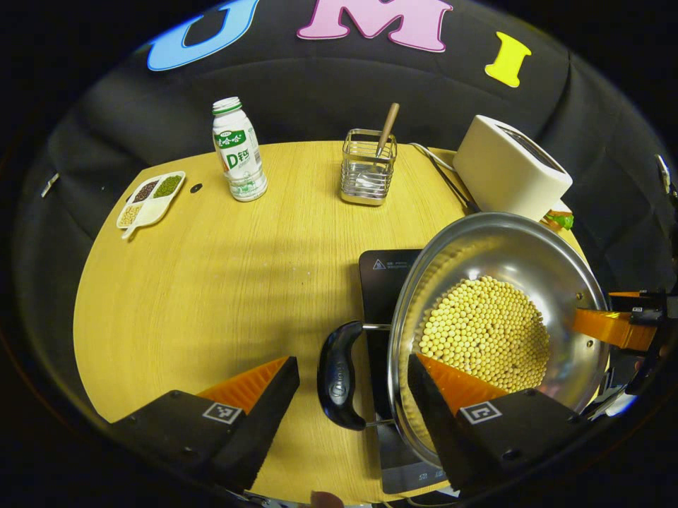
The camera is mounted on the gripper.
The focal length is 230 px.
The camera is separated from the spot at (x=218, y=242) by 30.2 centimetres.
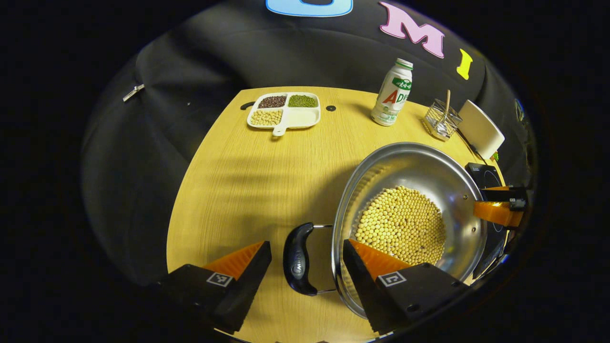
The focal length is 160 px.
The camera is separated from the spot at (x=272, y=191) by 21.6 centimetres.
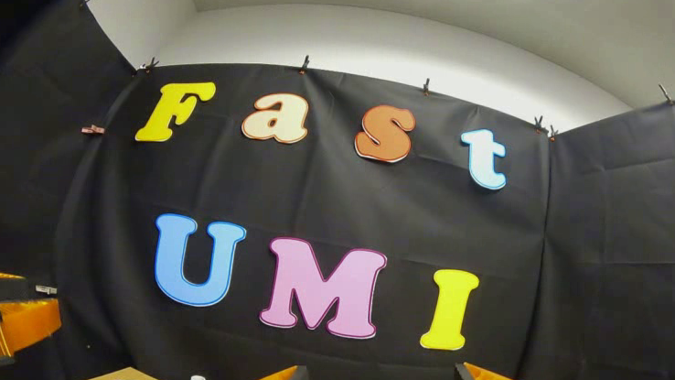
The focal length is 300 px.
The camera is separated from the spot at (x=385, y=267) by 89.7 centimetres.
